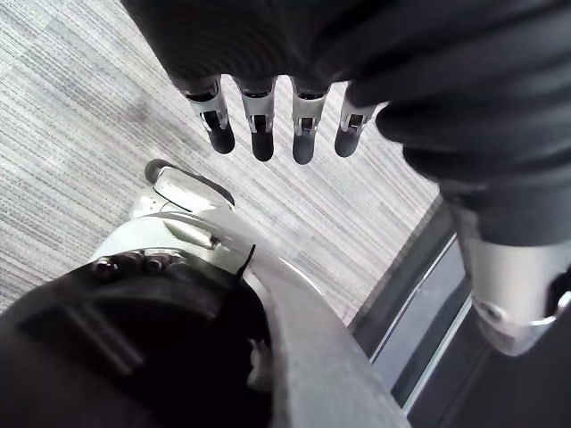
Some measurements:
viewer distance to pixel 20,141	47 cm
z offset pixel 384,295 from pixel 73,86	30 cm
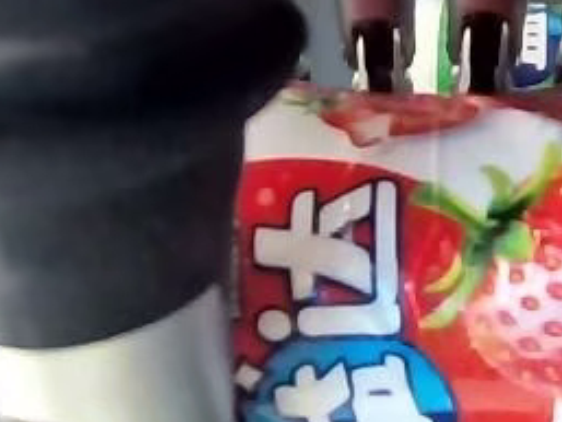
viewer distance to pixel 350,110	10 cm
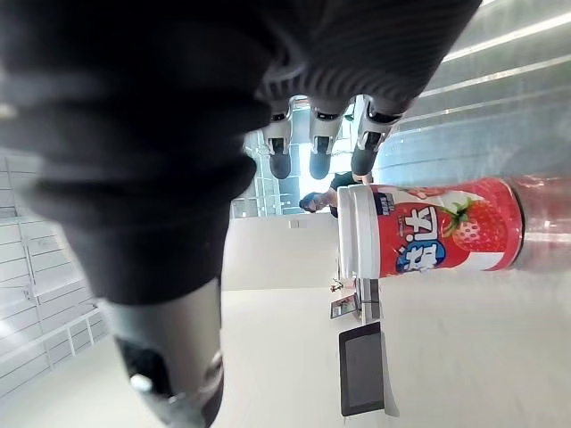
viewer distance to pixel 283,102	11 cm
